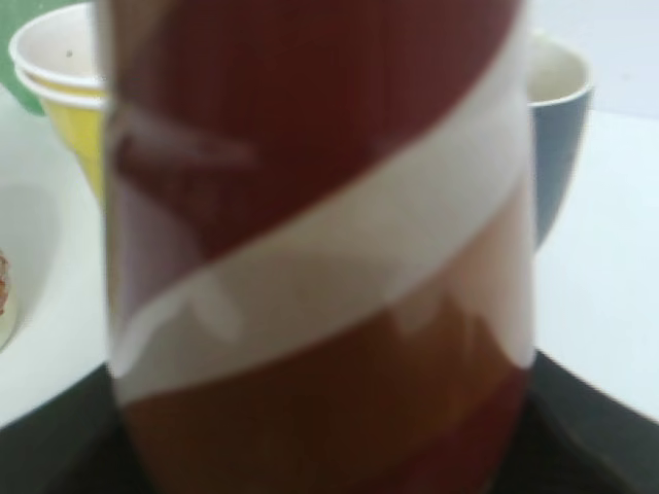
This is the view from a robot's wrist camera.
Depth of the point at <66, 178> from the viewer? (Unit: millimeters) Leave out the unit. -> 244
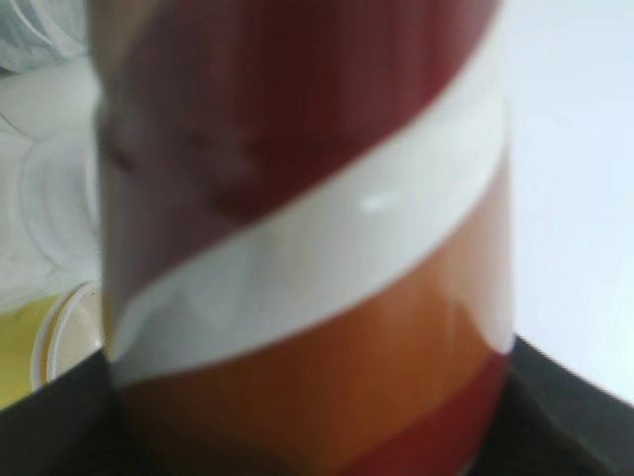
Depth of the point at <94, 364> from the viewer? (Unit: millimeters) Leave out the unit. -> 83
